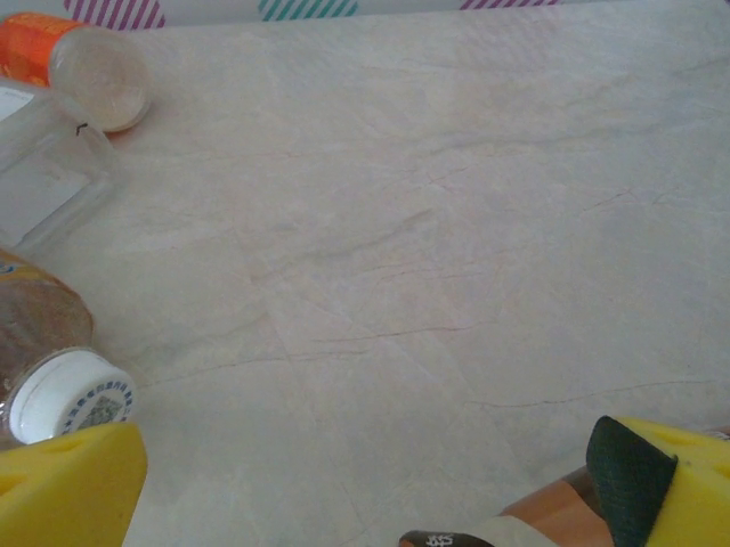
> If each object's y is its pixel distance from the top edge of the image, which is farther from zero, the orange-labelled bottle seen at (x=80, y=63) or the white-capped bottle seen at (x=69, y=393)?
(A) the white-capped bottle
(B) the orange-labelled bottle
A
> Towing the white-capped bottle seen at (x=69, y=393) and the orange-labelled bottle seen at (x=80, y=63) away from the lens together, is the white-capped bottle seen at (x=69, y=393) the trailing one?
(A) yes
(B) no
A
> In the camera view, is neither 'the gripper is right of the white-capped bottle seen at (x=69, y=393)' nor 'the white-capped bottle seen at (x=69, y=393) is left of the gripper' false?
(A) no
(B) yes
B
